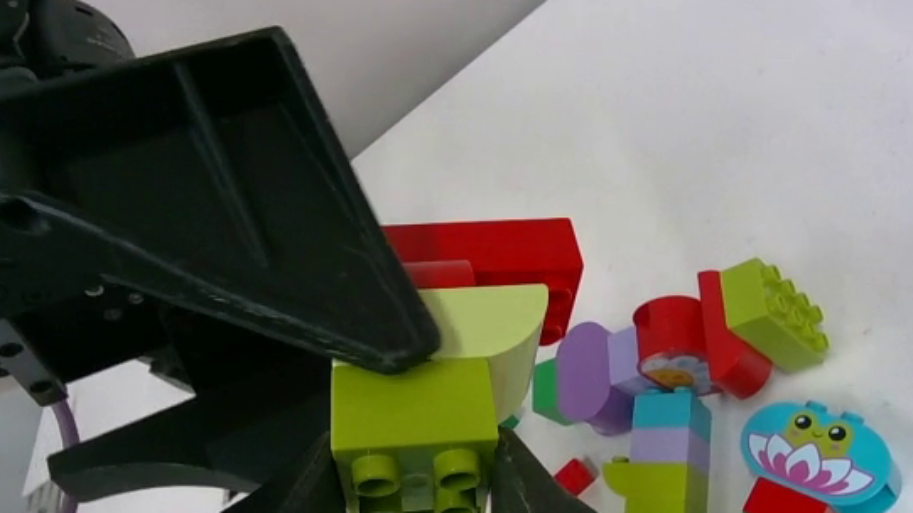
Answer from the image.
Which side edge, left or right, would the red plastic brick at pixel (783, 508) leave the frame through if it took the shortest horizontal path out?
Right

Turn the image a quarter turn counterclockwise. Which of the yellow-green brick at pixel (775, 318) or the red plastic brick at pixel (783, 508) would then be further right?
The red plastic brick

